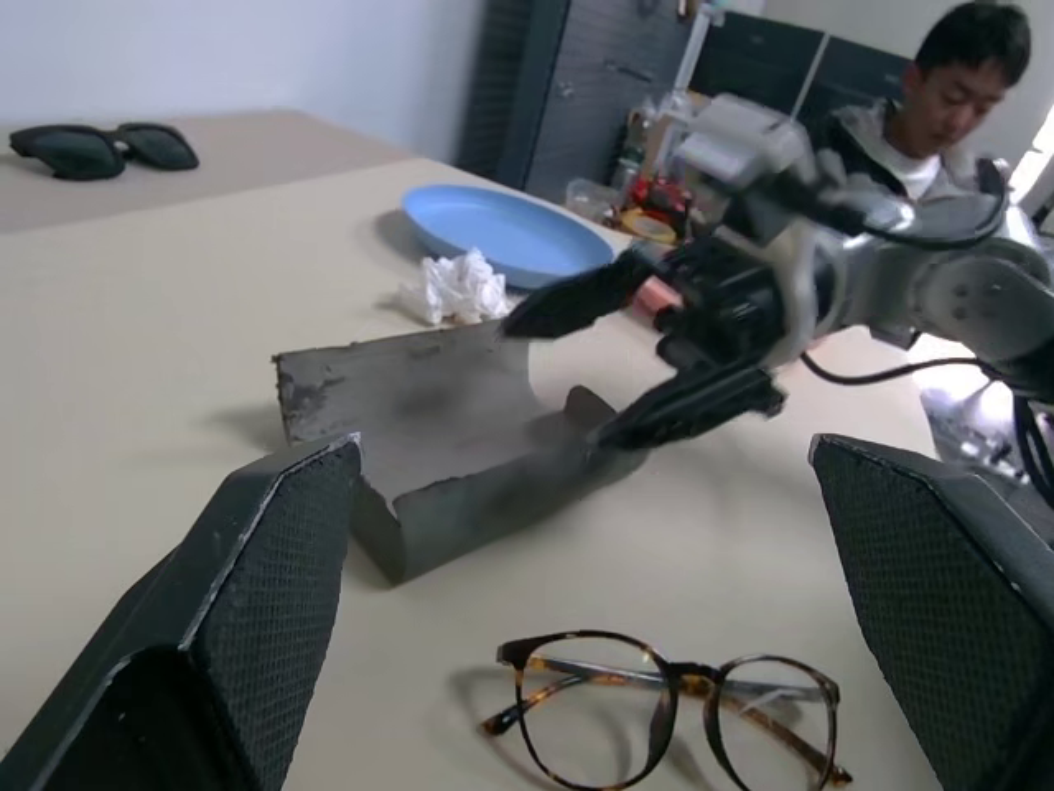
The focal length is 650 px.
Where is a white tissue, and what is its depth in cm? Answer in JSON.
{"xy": [458, 289], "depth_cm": 44.8}
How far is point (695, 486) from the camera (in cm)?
35.2
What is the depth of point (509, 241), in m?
0.623
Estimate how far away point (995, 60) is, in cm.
102.9
